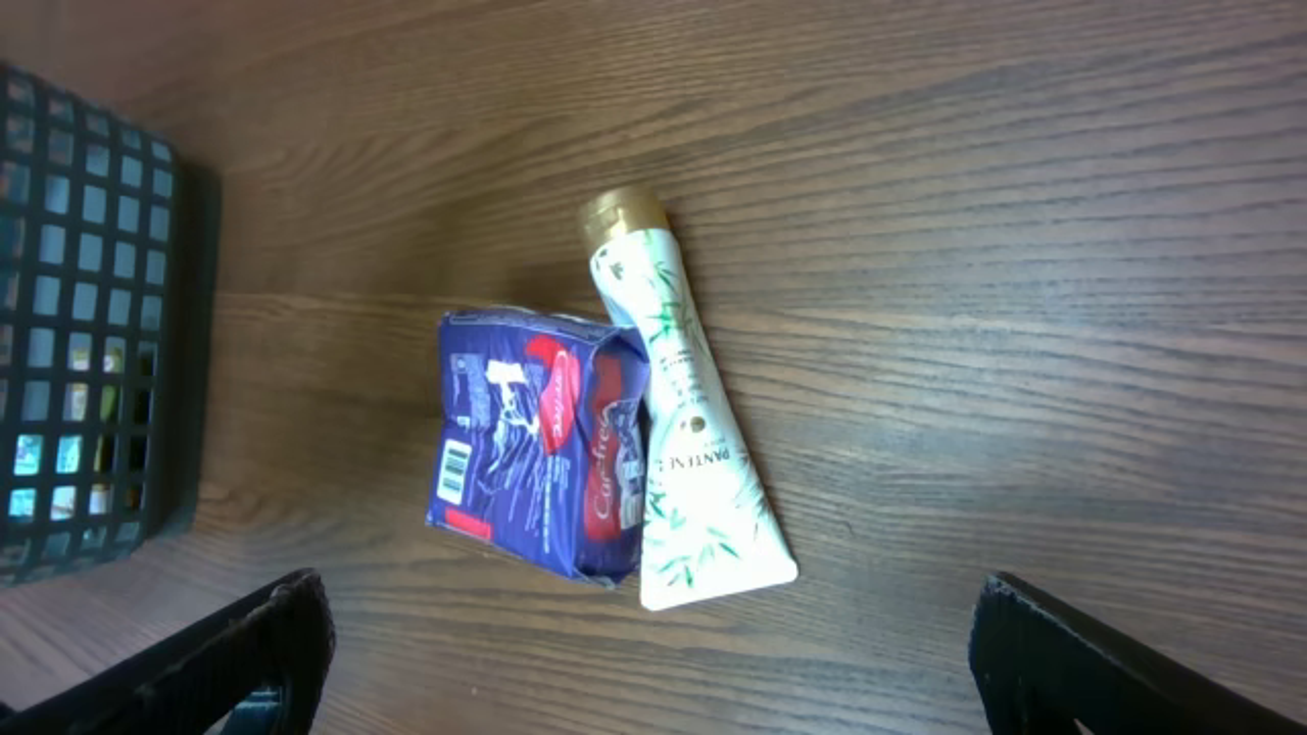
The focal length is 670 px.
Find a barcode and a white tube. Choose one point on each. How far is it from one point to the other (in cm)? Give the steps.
Barcode: pixel (452, 476), depth ≈ 36.0 cm
White tube: pixel (715, 554), depth ≈ 31.7 cm
Difference across the image ≈ 14.2 cm
Depth difference = 36.0 - 31.7 = 4.3 cm
Total distance = √(difference across the image² + depth difference²) = √(14.2² + 4.3²) = 14.8 cm
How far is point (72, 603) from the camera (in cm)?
62.3
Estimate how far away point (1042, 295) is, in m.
0.293
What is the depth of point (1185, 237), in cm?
27.2
